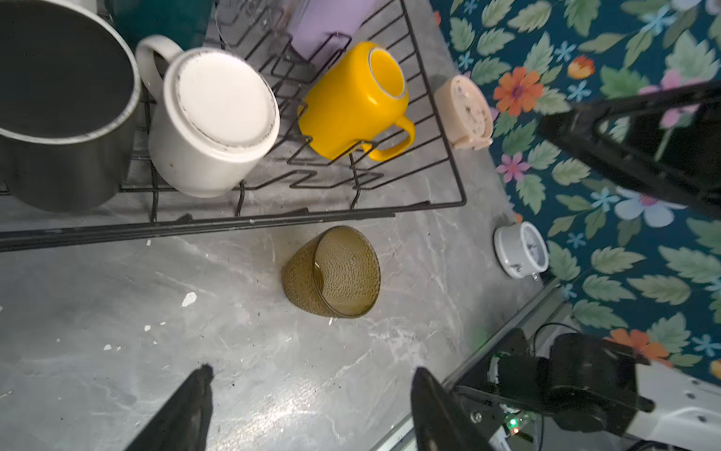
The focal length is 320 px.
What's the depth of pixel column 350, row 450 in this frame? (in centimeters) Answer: The depth of pixel column 350, row 450 is 32.2cm.
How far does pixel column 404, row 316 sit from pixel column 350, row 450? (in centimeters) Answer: The direct distance between pixel column 350, row 450 and pixel column 404, row 316 works out to 14.9cm.
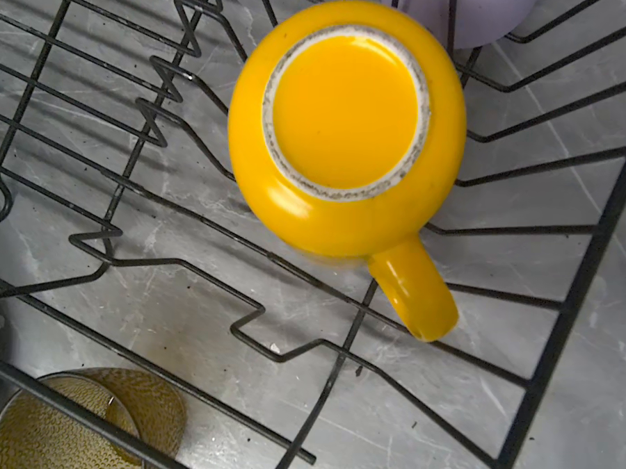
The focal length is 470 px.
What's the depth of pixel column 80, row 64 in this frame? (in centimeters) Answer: The depth of pixel column 80, row 64 is 29.5cm.
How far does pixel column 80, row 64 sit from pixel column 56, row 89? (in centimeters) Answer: The direct distance between pixel column 56, row 89 and pixel column 80, row 64 works out to 2.1cm.
